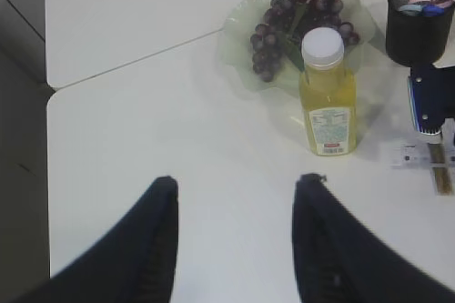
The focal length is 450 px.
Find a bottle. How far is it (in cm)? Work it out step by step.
Pixel: (328, 83)
Endpoints: (299, 91), (355, 90)
Apparent span = sqrt((355 - 299)^2 + (91 - 90)^2) = 56 px
Real span ≈ 5.8 cm
Distance = focal length * real span / apparent span = 450 * 5.8 / 56 = 46.6 cm
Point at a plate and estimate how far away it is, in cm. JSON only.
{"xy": [237, 53], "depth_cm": 67.3}
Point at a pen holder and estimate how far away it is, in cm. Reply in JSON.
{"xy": [417, 39], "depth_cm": 57.9}
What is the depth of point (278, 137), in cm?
61.7
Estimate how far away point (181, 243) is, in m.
0.569
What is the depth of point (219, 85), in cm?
68.9
